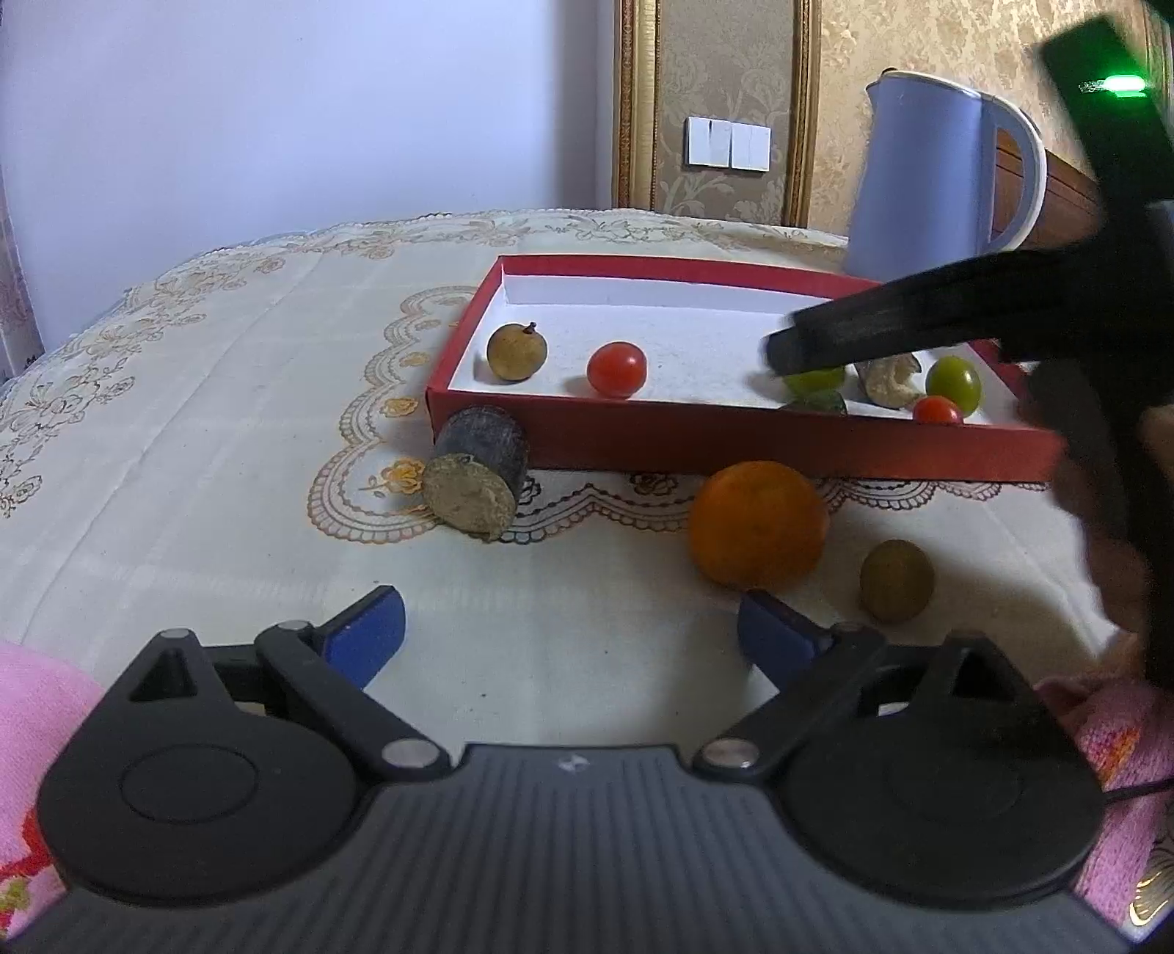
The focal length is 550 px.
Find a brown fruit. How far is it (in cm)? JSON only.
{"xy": [515, 352], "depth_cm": 25.0}
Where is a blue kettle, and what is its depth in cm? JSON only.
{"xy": [923, 210], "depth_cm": 38.1}
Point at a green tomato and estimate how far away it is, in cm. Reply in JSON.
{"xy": [952, 379], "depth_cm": 23.6}
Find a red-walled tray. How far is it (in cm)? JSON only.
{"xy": [706, 409], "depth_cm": 18.7}
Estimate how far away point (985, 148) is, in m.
0.332
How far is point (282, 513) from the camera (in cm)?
18.5
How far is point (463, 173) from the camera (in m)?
0.830
